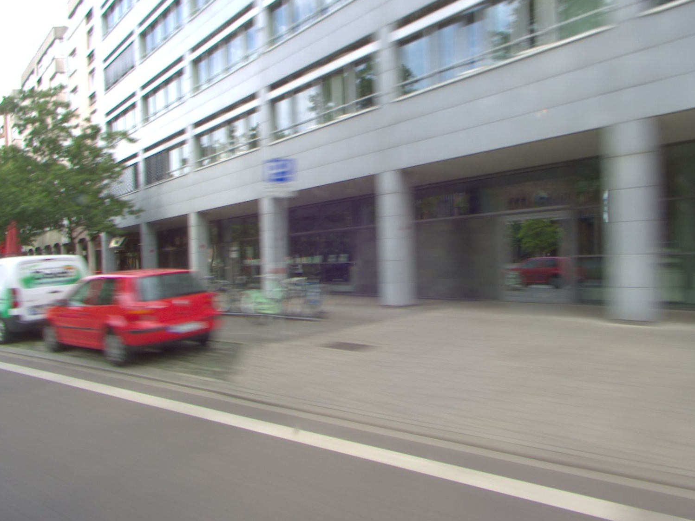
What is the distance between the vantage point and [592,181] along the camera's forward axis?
129ft

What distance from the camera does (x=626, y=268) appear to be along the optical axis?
8.42 metres

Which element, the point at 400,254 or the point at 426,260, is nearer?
the point at 400,254

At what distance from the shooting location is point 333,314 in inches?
467

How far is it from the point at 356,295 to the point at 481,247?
5.57 meters

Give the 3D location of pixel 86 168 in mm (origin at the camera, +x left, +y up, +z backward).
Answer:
(11945, 4050, -21430)

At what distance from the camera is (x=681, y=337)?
7.27m

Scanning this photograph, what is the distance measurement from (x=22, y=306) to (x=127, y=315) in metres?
4.44

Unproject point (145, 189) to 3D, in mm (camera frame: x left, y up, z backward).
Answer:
(11074, 3770, -25526)

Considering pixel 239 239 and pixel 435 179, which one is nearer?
pixel 435 179

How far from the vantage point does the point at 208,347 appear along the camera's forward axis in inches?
327

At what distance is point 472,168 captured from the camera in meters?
12.3

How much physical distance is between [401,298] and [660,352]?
680cm

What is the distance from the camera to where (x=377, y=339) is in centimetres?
818

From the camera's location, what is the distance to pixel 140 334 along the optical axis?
6.99 metres

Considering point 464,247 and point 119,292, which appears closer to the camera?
point 119,292

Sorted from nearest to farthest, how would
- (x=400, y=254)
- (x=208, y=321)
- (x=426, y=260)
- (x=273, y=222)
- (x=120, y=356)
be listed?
(x=120, y=356), (x=208, y=321), (x=400, y=254), (x=426, y=260), (x=273, y=222)

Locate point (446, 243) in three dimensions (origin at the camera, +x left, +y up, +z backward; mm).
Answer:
(-3136, 513, -14323)

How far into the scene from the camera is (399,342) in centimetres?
778

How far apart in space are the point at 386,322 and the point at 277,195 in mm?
3655

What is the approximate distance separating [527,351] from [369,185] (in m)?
9.06

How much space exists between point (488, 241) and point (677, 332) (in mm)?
6091

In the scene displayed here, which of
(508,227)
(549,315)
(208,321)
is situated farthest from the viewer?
(508,227)
